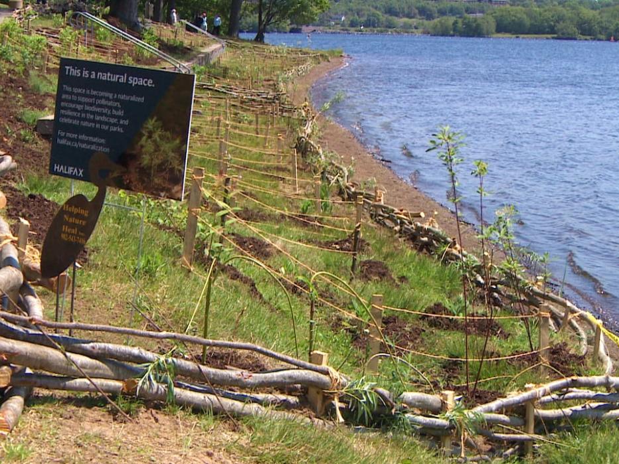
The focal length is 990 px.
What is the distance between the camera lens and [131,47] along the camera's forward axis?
3115 cm

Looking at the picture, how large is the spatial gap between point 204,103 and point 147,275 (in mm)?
17598

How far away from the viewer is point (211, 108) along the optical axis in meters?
25.3

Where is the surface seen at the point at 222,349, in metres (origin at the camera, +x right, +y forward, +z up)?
(-0.66, 7.47, -0.89)

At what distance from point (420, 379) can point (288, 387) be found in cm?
259

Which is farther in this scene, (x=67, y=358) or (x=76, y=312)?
(x=76, y=312)

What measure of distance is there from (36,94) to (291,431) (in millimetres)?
13525

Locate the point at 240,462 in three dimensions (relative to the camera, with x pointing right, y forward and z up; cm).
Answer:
(-40, 575, -134)

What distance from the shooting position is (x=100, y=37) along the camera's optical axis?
30.0 m

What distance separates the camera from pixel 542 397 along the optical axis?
7.95 meters

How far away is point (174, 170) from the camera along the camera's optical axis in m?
7.10

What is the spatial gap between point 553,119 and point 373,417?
133 feet

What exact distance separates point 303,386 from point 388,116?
123ft

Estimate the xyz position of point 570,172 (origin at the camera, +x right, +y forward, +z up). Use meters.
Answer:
(8.02, 30.86, 1.82)

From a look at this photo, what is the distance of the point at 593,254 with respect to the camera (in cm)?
2043

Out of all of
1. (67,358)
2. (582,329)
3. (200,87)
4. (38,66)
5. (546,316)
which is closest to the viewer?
(67,358)

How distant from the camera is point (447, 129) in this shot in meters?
8.41

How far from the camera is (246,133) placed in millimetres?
20887

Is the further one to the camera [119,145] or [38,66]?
[38,66]

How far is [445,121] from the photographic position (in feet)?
142

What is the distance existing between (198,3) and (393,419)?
60.2 m

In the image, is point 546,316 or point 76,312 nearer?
point 76,312

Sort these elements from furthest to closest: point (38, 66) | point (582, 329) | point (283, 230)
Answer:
point (38, 66) → point (283, 230) → point (582, 329)
